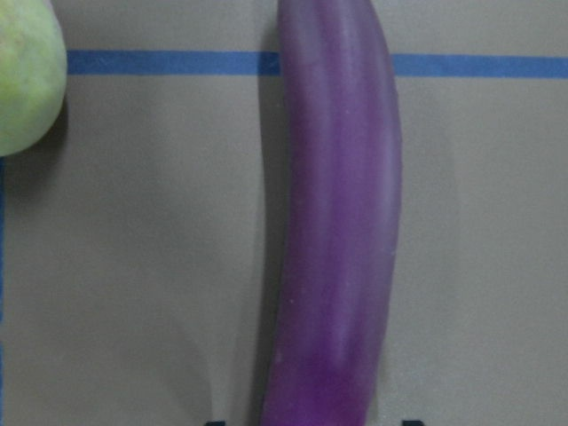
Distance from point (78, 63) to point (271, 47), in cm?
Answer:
Approx. 7.6 centimetres.
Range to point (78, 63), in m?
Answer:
Approx. 0.161 metres.
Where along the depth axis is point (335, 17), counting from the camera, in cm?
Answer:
Approx. 14.2 centimetres.
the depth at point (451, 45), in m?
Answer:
Approx. 0.179 metres.
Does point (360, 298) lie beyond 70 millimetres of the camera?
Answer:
Yes.
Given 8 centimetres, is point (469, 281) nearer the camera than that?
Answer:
No.
